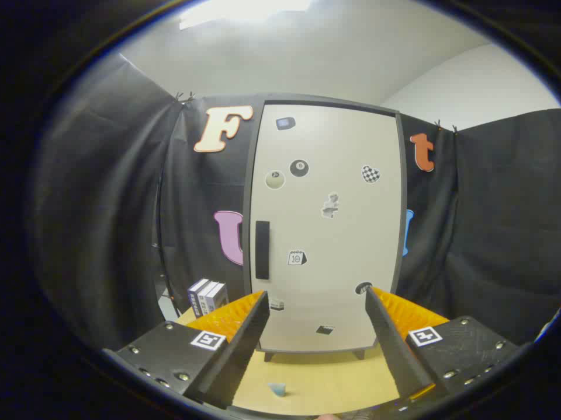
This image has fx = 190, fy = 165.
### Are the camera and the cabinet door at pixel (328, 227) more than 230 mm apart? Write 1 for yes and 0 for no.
1

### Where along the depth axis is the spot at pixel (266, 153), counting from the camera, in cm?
Roughly 40 cm from the viewpoint.

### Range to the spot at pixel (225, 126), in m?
Its depth is about 0.90 m.

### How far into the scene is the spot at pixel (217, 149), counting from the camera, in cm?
It's about 91 cm away.

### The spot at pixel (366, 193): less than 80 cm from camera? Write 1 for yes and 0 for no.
1

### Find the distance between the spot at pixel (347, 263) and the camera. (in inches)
Close to 15 in.

